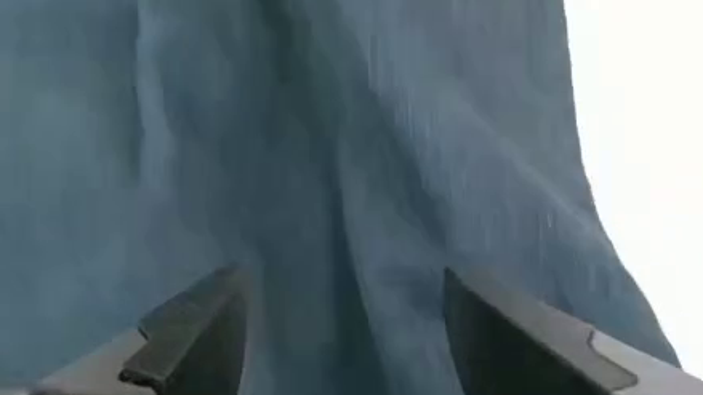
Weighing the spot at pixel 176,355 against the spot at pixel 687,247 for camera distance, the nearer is the spot at pixel 176,355.
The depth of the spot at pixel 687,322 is 19.3 cm.
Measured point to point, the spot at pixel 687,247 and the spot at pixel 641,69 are 8.4 cm apart.
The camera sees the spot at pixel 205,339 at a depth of 7.5 cm.
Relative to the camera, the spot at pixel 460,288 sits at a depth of 9.8 cm.
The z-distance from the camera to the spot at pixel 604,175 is 21.8 cm.
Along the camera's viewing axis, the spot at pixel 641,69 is 24.4 cm out.
